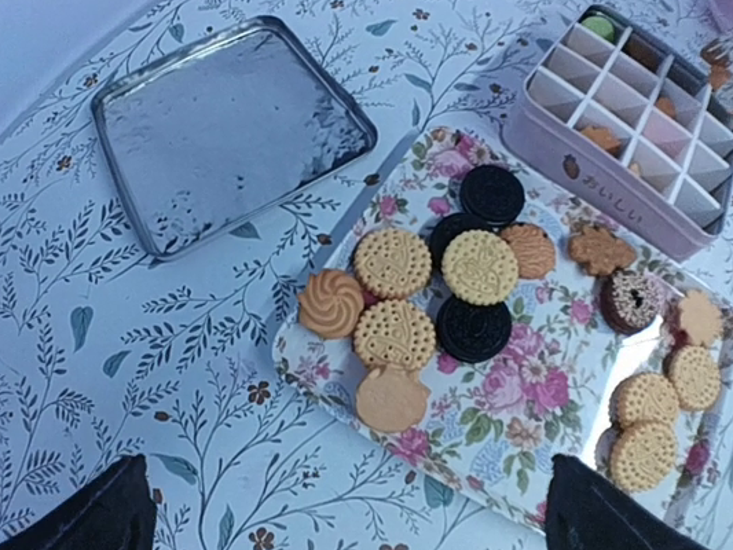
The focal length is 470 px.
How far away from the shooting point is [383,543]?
0.243 metres

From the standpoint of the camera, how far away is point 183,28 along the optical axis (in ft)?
1.238

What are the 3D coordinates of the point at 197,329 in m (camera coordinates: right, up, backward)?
(-0.107, -0.035, -0.282)

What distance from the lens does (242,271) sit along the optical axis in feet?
0.975

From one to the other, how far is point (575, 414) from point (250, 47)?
38.1cm

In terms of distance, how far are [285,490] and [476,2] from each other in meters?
0.457

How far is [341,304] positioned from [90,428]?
182 millimetres

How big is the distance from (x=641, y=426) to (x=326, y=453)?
0.634ft

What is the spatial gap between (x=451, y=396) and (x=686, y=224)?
0.196 m

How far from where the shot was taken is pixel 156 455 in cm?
25.2

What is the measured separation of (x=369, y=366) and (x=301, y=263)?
8.2 centimetres

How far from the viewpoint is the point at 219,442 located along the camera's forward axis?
0.850 ft

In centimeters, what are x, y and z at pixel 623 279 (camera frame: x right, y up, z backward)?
(17.5, -0.5, -28.7)

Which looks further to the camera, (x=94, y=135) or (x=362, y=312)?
(x=94, y=135)

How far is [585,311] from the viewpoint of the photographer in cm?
29.5

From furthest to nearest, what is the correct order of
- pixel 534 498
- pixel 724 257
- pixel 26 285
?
pixel 724 257 > pixel 26 285 > pixel 534 498

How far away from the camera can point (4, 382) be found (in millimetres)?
257

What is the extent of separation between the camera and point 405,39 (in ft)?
1.246

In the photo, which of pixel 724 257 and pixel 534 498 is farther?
pixel 724 257

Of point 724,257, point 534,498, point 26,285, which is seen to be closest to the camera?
point 534,498

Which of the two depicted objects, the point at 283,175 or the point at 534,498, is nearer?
the point at 534,498

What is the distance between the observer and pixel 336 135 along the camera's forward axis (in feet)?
1.100

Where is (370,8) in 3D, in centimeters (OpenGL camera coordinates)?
(0.6, 25.0, -39.4)
